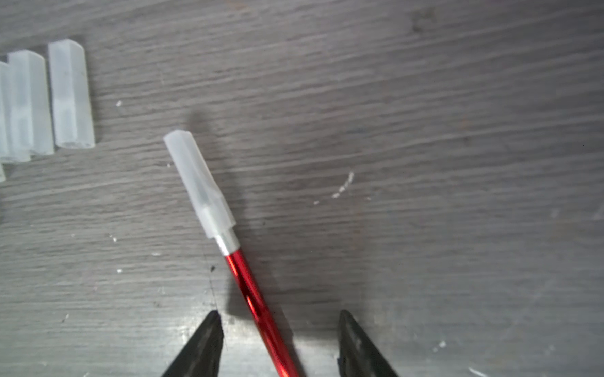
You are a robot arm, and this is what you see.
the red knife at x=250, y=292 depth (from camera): 95 mm
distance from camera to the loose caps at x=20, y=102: 94 mm
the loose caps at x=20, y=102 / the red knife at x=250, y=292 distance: 132 mm
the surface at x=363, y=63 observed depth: 89 mm
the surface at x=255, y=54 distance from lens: 91 mm
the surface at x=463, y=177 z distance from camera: 91 mm
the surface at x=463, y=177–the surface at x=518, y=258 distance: 35 mm
